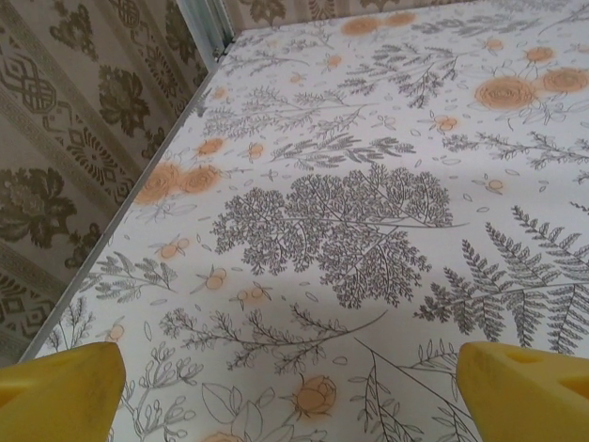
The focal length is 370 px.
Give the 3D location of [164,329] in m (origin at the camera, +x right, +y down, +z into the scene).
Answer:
(-0.077, 0.064, 0.216)

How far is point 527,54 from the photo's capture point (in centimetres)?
29.1

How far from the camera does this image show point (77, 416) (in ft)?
0.232

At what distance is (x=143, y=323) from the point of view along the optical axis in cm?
22.3

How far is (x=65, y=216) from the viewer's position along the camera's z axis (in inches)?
12.59

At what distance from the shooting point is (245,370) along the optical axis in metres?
0.190

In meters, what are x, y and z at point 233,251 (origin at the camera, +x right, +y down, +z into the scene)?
(-0.040, 0.020, 0.240)

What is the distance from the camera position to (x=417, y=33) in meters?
0.349

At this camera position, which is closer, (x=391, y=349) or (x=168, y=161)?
(x=391, y=349)

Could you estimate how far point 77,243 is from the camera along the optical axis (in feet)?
1.086

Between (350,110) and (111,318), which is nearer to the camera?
(111,318)

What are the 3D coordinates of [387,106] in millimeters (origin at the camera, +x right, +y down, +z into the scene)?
(74, -91, 292)

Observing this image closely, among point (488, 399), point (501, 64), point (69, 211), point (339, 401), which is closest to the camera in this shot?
point (488, 399)

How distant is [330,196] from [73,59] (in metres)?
0.261

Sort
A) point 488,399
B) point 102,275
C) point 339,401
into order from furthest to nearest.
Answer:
point 102,275 > point 339,401 > point 488,399

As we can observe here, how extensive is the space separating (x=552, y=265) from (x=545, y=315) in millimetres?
29

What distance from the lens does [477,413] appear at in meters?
0.089

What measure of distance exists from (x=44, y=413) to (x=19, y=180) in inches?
11.38

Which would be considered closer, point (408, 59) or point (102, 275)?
point (102, 275)

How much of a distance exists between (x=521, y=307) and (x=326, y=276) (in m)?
0.100

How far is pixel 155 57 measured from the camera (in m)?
0.412

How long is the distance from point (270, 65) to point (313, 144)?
0.471 ft

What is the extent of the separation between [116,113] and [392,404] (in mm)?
357
